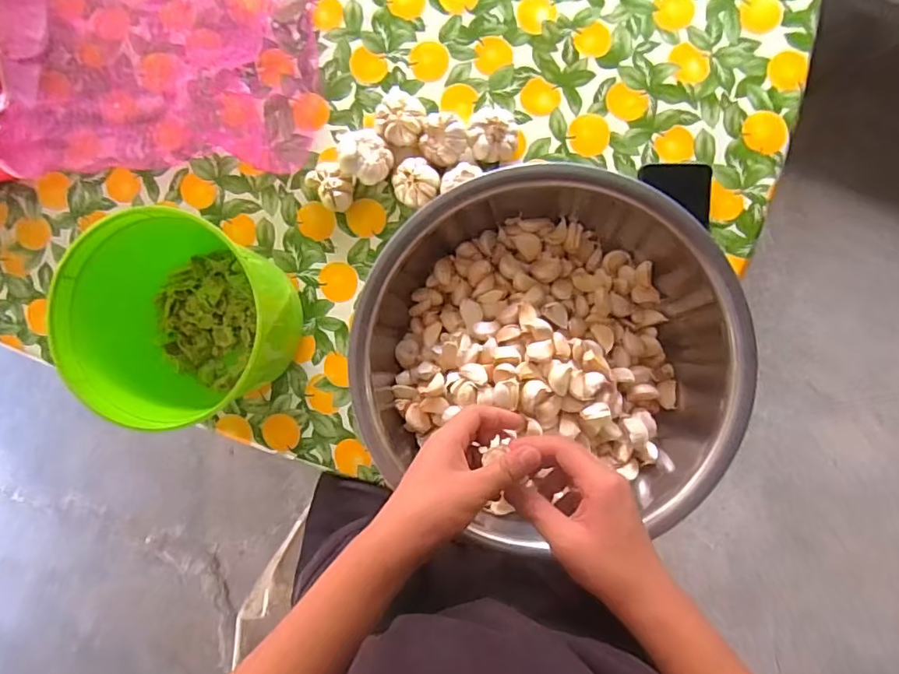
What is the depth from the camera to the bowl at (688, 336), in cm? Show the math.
Opposite edges: (347, 357), (757, 357)
Physical size across the line of sight ≈ 43.7 cm
Size in pixels = 757 - 347 = 410 px
Focal length ≈ 540 px
Depth = focal length * physical size / size in pixels = 540 * 43.7 / 410 = 57.6 cm
